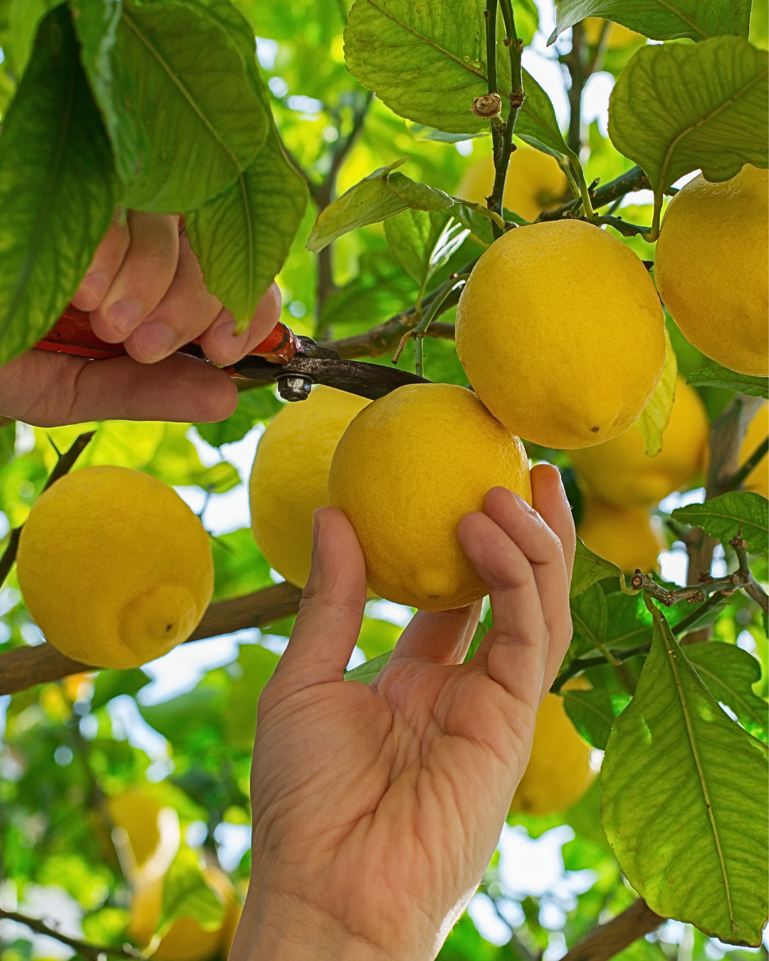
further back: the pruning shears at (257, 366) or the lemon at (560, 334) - the pruning shears
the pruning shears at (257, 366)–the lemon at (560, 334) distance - 134 mm
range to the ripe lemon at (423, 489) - 437 mm
